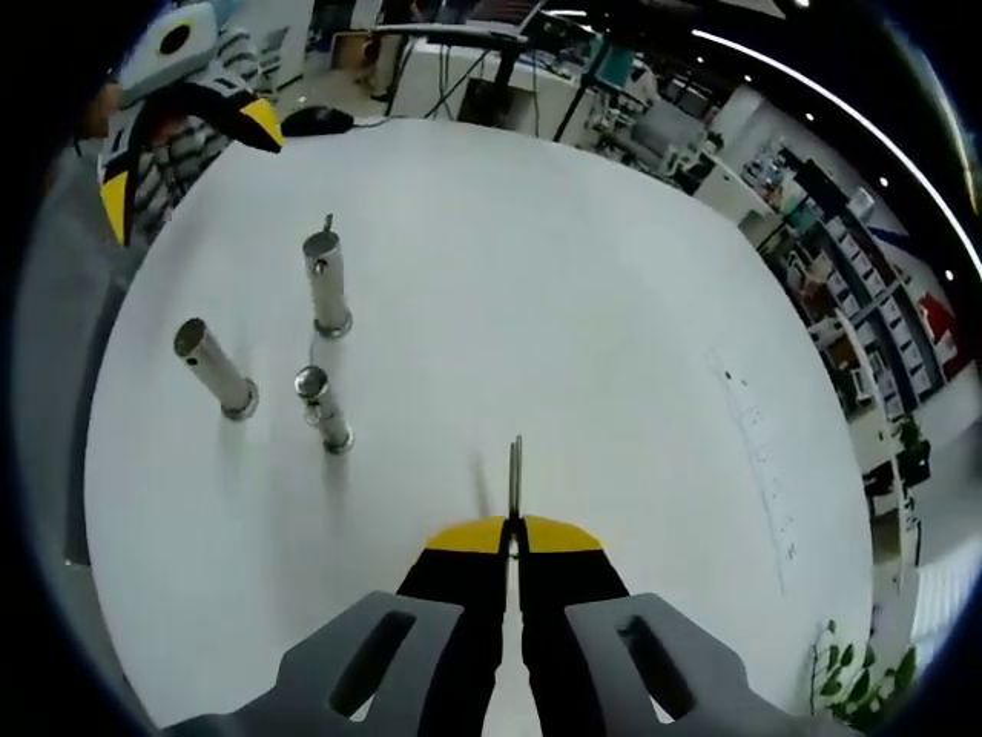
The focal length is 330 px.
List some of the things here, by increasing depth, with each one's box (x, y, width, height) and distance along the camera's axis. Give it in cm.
- silver metal cylinder: [295, 365, 59, 89]; 9.9 cm
- silver metal cylinder: [302, 215, 51, 124]; 12.6 cm
- gray office chair: [605, 100, 99, 74]; 180.1 cm

